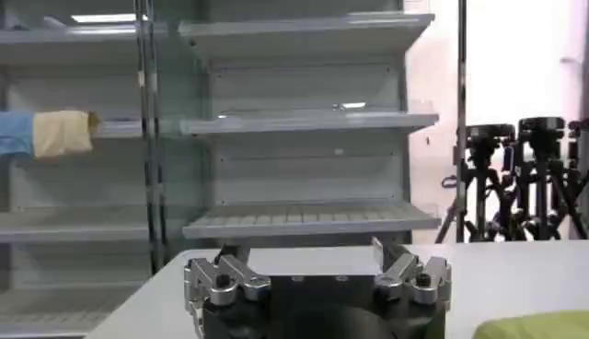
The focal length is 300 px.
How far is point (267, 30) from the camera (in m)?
1.068
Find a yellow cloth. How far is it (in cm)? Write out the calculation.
Location: (60, 127)
Edges: (33, 135), (89, 131)
Apparent size = sqrt((89 - 33)**2 + (135 - 131)**2) = 56 px
Physical size ~ 18.8 cm
Depth = focal length * physical size / apparent size = 300 * 18.8 / 56 = 100.7 cm
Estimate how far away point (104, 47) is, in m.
1.125
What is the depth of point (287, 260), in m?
0.569
